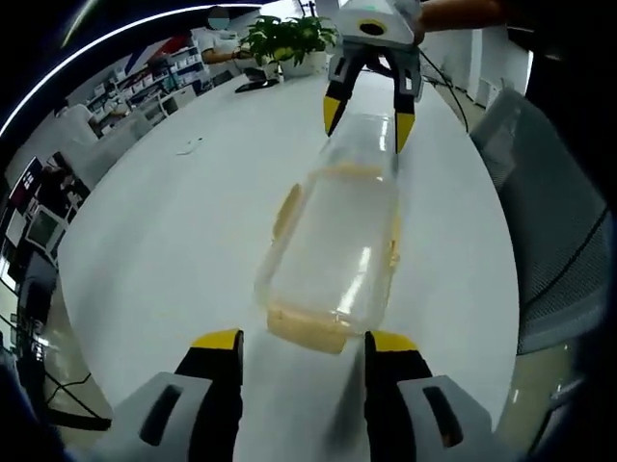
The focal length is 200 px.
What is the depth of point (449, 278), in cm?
15.1
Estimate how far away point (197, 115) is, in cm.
53.8
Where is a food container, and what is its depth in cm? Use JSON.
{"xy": [322, 286], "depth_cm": 16.6}
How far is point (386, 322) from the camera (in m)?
0.142
